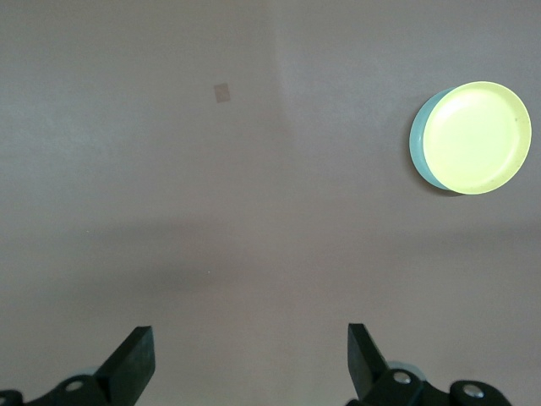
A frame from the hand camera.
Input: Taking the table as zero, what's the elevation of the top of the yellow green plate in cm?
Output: Around 3.2 centimetres.
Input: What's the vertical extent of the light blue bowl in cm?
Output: Around 2.7 centimetres.
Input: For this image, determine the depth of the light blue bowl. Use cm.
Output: Around 55.5 centimetres.
